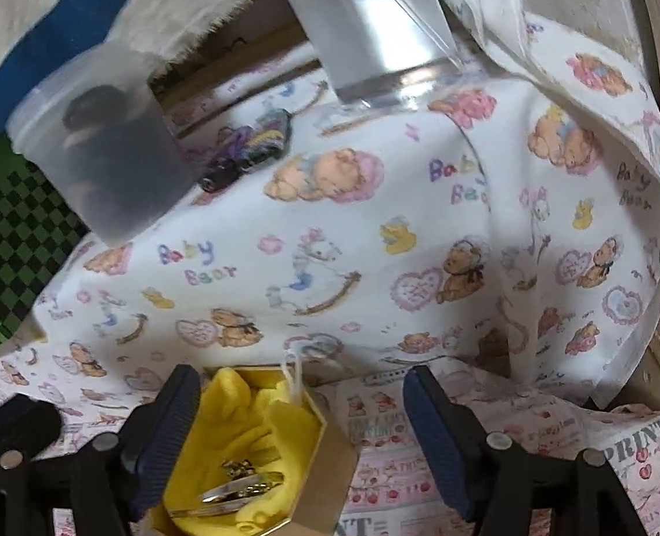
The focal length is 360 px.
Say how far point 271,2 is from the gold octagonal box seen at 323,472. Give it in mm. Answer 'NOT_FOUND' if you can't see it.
About 338 millimeters.
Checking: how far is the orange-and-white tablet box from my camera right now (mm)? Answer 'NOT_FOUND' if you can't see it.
NOT_FOUND
